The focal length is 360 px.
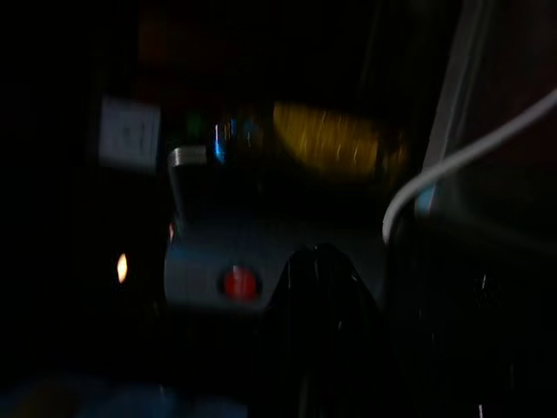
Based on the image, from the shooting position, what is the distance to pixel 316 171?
1.455ft

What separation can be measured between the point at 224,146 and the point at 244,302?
0.182 m

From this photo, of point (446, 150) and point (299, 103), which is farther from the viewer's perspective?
point (299, 103)

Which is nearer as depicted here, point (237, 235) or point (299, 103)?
point (237, 235)

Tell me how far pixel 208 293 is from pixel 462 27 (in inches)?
15.48

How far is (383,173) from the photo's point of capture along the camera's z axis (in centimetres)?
42.9

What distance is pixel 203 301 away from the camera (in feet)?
1.285

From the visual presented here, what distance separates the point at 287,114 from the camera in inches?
16.72

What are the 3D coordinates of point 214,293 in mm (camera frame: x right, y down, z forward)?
(-74, 93, 383)

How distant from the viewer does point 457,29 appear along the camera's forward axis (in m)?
0.377

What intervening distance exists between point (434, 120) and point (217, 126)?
24.7 cm

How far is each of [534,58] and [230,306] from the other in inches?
15.93

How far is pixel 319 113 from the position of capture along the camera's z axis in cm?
42.1

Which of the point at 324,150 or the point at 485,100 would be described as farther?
the point at 324,150

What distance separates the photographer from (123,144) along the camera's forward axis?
1.572ft

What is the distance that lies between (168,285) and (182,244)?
4.9 centimetres

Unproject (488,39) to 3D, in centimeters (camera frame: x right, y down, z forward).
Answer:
(20.9, -17.1, 36.0)

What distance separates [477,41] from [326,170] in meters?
0.208

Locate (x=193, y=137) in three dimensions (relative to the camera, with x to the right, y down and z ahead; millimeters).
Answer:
(-107, -84, 422)

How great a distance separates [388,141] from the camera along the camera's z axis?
16.60 inches

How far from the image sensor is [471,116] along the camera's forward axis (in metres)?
0.365
